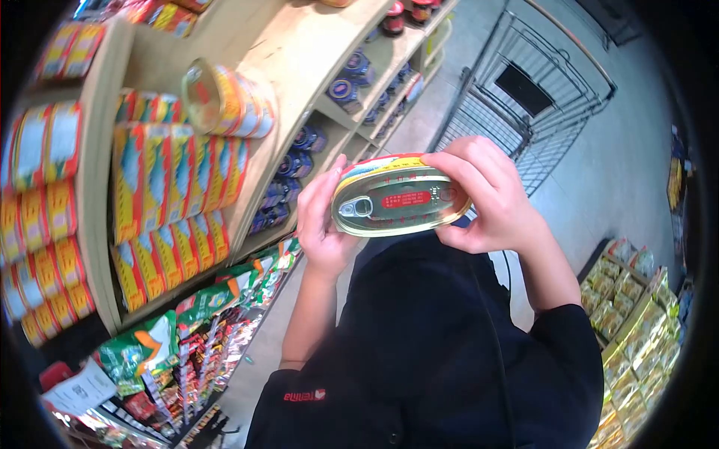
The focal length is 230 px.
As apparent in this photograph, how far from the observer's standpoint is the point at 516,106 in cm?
65.4

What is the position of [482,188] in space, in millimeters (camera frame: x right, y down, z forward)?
(106, -34, 160)

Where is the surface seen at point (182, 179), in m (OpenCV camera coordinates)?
(-0.218, -0.066, 0.236)

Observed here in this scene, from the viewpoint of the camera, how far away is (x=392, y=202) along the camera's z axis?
22.0 cm

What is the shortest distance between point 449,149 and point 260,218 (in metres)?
0.50

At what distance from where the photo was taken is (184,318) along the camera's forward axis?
357mm

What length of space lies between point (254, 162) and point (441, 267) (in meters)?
0.36

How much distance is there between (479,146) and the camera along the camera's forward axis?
16.2cm

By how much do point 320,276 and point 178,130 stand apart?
0.27 meters

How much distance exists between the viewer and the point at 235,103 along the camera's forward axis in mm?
238

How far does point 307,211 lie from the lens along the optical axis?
239mm

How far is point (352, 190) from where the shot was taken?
209 millimetres

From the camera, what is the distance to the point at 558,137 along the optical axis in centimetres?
53.0

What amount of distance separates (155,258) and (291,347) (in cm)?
27.7

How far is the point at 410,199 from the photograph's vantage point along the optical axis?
218 millimetres

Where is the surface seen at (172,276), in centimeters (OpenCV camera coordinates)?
(-28.5, 7.4, 28.2)

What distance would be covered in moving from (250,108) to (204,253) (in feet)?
0.85

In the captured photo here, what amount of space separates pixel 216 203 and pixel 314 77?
26.5cm
